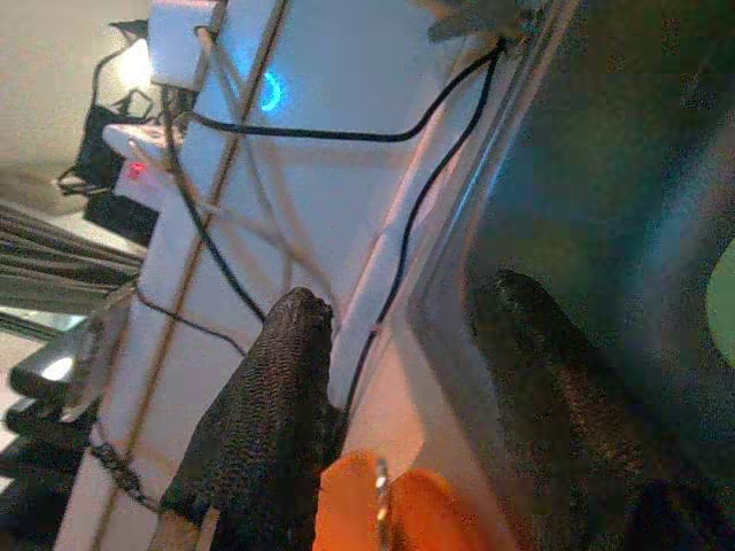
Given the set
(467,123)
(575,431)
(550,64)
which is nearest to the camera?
(575,431)

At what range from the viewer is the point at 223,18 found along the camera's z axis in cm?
36.6

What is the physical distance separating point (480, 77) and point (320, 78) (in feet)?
0.464

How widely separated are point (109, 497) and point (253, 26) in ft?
1.589

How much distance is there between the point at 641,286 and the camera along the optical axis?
1.236 ft

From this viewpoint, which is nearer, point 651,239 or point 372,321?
point 651,239

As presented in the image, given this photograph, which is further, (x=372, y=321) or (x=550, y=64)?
(x=372, y=321)

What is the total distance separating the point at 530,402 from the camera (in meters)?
0.076

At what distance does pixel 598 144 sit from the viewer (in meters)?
0.360

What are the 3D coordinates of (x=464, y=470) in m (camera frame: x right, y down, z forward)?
(0.048, 0.097, 0.236)

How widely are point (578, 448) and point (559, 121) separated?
344 millimetres

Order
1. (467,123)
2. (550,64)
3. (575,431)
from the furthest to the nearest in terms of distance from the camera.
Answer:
1. (467,123)
2. (550,64)
3. (575,431)

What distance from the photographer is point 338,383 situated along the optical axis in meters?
0.499

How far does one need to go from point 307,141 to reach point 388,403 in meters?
0.244

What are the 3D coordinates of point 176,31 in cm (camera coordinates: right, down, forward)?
(-15.0, -19.2, 35.4)

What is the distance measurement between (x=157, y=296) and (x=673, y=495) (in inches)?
17.39

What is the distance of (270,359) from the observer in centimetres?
7.4

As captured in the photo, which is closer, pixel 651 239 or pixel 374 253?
pixel 651 239

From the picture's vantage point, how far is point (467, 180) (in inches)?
15.12

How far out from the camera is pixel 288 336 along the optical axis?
0.078 m

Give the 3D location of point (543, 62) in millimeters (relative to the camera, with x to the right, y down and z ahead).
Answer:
(131, -165, 348)

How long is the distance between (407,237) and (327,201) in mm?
84

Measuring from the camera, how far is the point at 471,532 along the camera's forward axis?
0.202 meters
